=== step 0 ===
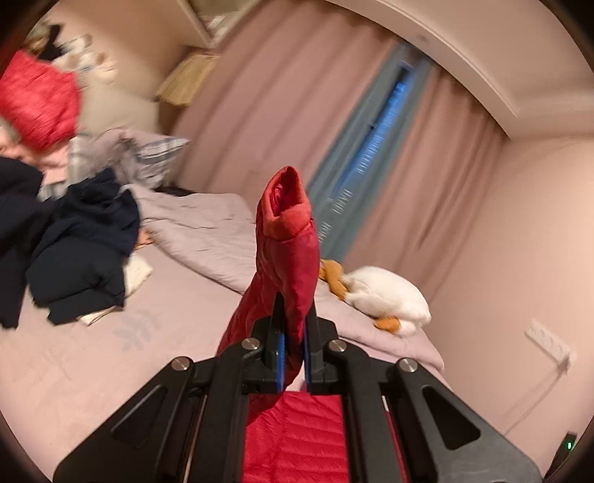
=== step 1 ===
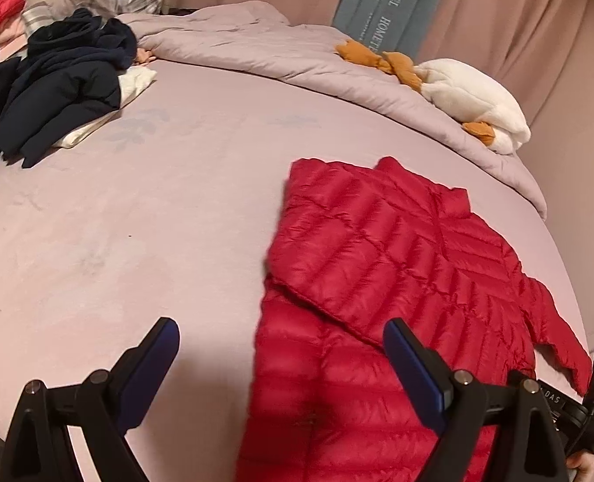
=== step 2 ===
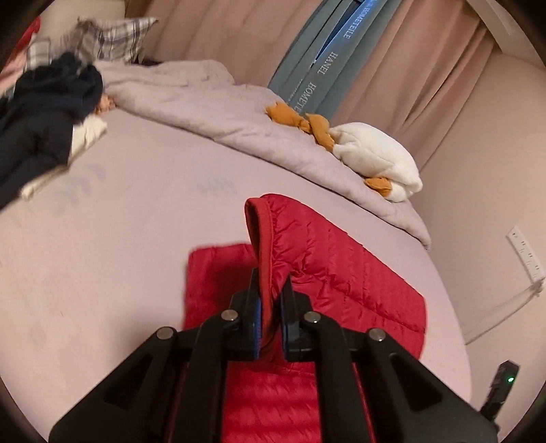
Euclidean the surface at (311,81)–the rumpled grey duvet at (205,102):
0.8 meters
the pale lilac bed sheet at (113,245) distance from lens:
0.2 meters
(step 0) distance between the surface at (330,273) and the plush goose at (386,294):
0.3 meters
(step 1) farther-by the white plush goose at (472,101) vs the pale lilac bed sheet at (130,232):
0.4 meters
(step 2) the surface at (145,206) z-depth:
0.3 meters
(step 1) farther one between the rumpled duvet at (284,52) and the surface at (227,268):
The rumpled duvet at (284,52)
